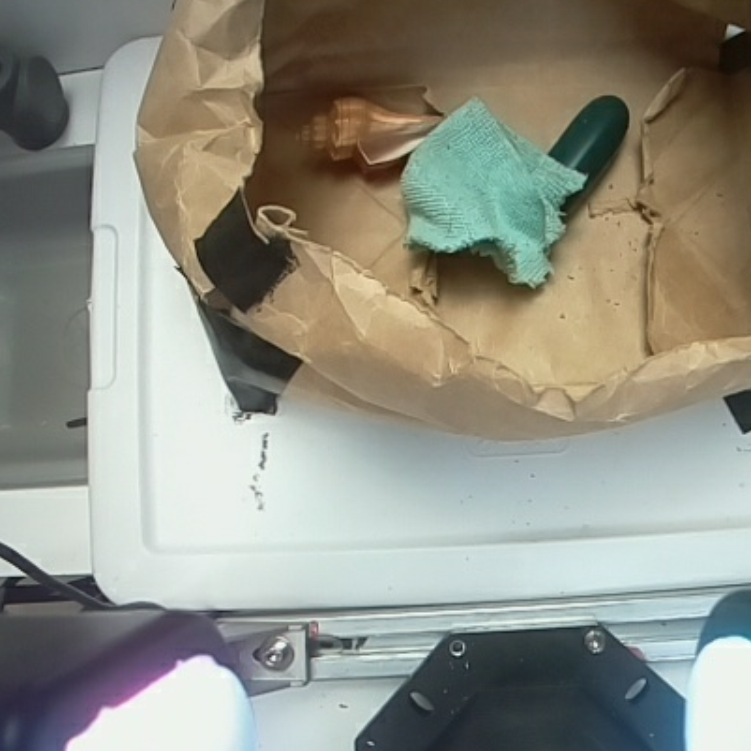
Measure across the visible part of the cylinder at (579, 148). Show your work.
Physical size ≈ 2.6 cm
Edges: (562, 135), (607, 169)
Apparent size = √((607 − 562)² + (169 − 135)²) = 56 px
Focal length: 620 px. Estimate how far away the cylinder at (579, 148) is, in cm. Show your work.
Depth = focal length × physical size / apparent size = 620 × 2.6 / 56 = 28.8 cm
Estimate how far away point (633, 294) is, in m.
0.293
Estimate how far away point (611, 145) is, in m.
0.281
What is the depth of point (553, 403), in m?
0.161
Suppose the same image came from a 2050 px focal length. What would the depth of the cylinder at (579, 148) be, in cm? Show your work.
Depth = focal length × physical size / apparent size = 2050 × 2.6 / 56 = 95.2 cm
